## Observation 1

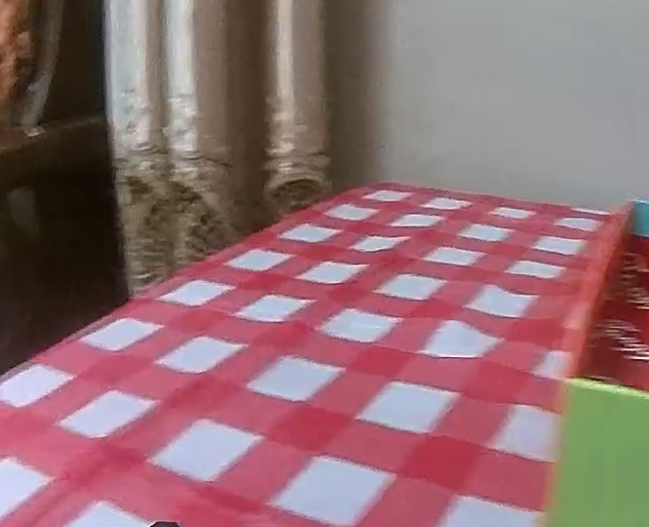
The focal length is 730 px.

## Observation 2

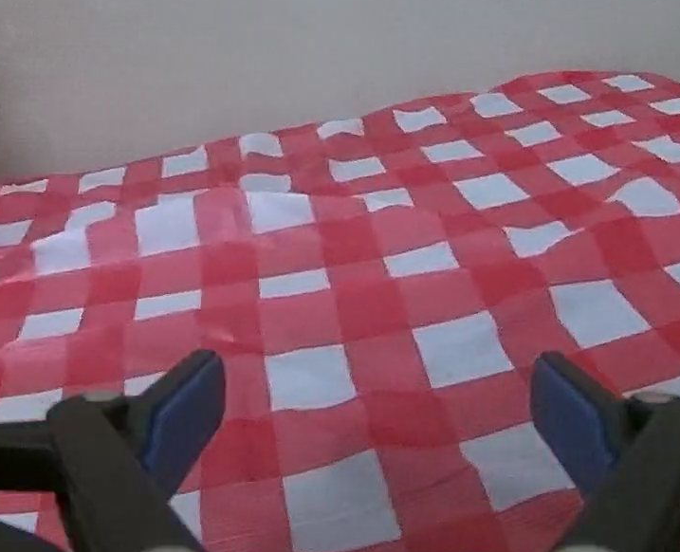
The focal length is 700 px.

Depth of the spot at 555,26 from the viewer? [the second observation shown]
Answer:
~49.8cm
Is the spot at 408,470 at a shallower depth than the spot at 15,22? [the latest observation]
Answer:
yes
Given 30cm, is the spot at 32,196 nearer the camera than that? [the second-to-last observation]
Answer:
no
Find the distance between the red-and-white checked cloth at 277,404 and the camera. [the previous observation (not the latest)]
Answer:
~30.4cm
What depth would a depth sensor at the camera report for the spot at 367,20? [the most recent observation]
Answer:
~47.4cm
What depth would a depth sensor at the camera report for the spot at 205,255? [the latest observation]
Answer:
~33.0cm
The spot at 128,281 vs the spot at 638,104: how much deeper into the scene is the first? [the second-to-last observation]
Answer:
~13.6cm
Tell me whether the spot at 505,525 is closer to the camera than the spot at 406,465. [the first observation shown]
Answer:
yes
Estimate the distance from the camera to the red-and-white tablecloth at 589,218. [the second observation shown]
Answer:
~31.2cm
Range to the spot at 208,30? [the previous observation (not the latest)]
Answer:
~63.0cm
